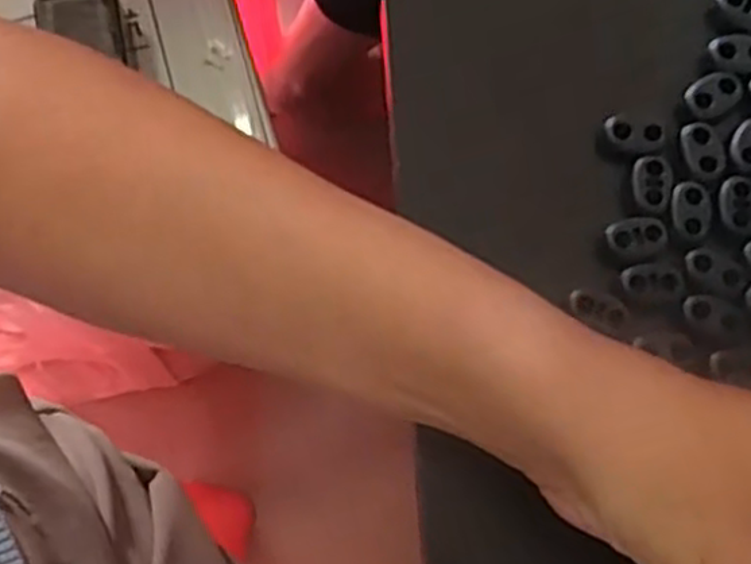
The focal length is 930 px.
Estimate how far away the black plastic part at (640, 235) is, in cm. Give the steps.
Opposite edges: (604, 239), (668, 235)
True size ≈ 2.1 cm
Size in the image = √((668 - 604)² + (239 - 235)²) = 64 px
Distance from the camera = focal length · true size / size in the image = 930 · 2.1 / 64 = 30.5 cm
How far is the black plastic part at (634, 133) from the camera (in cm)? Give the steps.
Opposite edges: (601, 132), (666, 143)
True size ≈ 2.2 cm
Size in the image = √((666 - 601)² + (143 - 132)²) = 66 px
Distance from the camera = focal length · true size / size in the image = 930 · 2.2 / 66 = 31.0 cm
